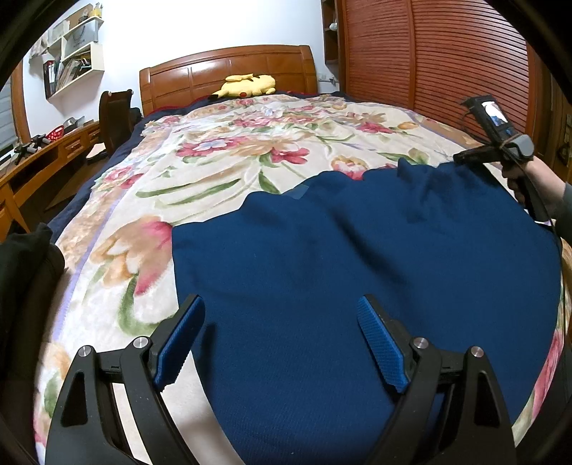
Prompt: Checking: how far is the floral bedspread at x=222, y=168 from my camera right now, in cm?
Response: Maybe 36.3 centimetres.

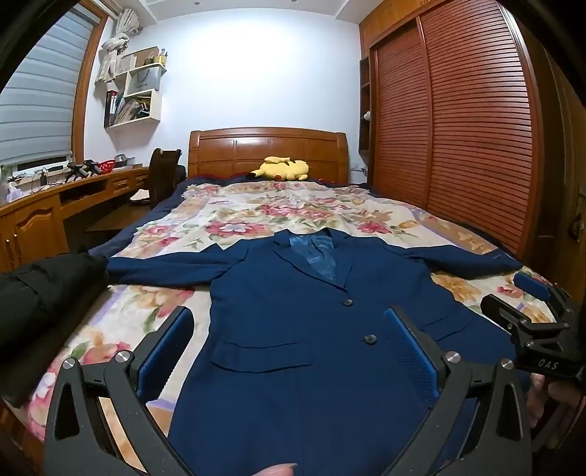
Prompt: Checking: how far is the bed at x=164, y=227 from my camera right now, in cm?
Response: Maybe 70.3 centimetres.

